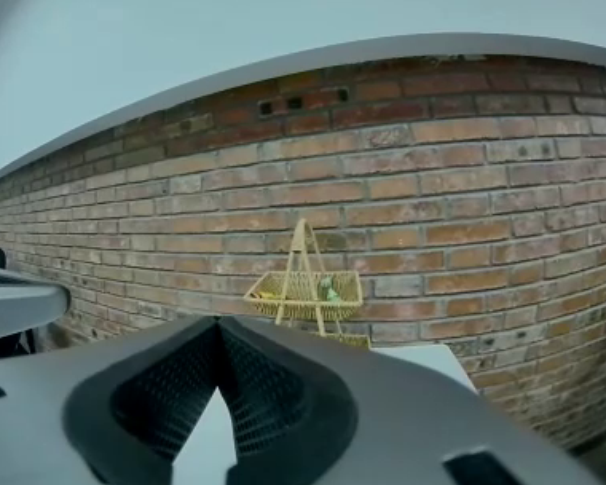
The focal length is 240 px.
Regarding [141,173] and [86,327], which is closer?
[141,173]

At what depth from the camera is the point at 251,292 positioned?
1.487 ft

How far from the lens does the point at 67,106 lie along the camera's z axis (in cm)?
45.8

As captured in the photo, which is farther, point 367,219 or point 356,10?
point 367,219

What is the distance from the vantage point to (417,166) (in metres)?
0.563

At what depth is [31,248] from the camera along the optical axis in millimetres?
762

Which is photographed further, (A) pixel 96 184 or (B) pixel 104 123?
(A) pixel 96 184

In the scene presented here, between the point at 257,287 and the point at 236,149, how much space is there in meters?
0.362

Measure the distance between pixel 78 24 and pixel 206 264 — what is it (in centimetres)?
101.4

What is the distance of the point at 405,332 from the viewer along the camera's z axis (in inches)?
24.87

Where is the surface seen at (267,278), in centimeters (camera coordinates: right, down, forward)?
(-7.8, 8.1, 54.5)

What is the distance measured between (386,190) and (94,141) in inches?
38.93

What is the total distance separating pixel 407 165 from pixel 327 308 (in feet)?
1.253

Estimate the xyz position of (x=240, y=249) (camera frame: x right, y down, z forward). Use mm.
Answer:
(-165, 22, 635)

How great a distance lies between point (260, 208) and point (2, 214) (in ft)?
5.881

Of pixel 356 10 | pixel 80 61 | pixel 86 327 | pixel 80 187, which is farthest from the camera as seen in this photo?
pixel 86 327

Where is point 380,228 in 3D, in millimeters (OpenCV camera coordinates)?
(183, -29, 595)

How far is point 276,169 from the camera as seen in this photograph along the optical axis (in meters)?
0.591

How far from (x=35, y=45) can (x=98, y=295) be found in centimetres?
123.5

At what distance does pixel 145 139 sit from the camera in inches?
23.73

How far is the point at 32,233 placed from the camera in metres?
0.744

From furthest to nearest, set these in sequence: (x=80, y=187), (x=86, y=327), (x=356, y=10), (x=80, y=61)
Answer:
(x=86, y=327) > (x=80, y=187) > (x=80, y=61) > (x=356, y=10)

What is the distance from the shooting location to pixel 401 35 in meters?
0.388
